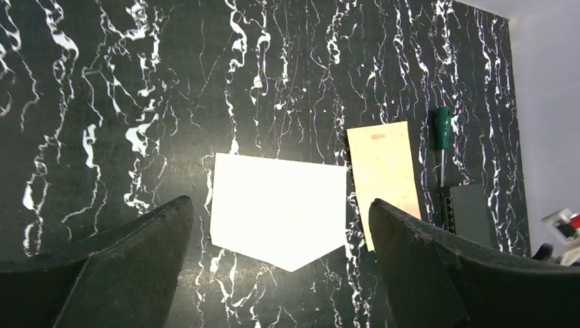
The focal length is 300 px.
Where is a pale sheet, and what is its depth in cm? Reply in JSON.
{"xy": [278, 201], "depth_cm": 44.5}
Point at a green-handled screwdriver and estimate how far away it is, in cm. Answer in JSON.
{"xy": [444, 112], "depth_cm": 58.3}
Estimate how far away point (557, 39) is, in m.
0.69
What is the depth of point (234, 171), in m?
0.42
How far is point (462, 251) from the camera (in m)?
0.08
